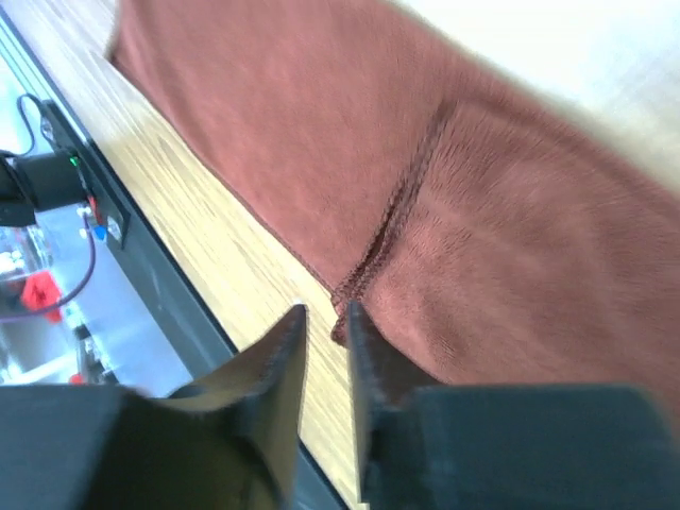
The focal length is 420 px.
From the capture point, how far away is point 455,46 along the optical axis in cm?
15.4

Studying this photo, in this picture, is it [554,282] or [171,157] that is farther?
[171,157]

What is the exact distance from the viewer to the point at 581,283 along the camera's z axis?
0.507 ft

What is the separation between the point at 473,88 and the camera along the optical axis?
0.509 ft

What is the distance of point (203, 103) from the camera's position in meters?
0.273

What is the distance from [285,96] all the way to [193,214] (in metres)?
0.169

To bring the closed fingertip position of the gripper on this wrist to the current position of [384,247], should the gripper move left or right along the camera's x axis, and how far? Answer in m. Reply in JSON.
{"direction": "right", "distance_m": 0.026}

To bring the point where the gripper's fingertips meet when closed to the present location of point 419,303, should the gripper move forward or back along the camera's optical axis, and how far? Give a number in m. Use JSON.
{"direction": "forward", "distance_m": 0.064}

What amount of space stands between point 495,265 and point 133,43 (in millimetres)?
307

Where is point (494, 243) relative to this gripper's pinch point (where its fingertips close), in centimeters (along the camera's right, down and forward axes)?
(6.8, -2.5, 2.4)

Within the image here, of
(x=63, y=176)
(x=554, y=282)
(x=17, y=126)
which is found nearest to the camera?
(x=554, y=282)

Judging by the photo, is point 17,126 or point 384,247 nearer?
point 384,247

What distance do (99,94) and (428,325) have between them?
0.382 metres

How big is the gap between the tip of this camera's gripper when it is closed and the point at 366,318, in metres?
0.027

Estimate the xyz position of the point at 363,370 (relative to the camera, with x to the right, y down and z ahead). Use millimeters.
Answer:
(5, 23, 87)

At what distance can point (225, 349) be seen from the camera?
0.409 meters

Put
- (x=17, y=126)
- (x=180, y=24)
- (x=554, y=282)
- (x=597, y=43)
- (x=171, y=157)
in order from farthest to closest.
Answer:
1. (x=17, y=126)
2. (x=171, y=157)
3. (x=180, y=24)
4. (x=554, y=282)
5. (x=597, y=43)

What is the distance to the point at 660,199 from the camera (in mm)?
129

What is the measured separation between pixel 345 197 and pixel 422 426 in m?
0.189

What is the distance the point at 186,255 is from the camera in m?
0.392

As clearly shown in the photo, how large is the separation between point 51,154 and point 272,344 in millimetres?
496

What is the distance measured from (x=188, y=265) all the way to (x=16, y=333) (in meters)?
2.082

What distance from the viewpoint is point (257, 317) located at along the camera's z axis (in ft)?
1.112

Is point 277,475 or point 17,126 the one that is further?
point 17,126

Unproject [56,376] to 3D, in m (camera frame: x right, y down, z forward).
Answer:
(-1.226, 0.509, 1.785)

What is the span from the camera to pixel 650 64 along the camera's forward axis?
120 millimetres

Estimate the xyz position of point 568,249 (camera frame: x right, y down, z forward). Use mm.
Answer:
(83, -3, 153)
